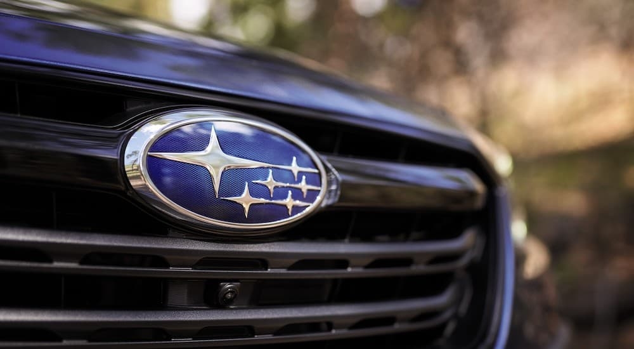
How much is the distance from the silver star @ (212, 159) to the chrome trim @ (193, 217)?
around 4.6 centimetres
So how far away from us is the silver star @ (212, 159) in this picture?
around 68.1 centimetres
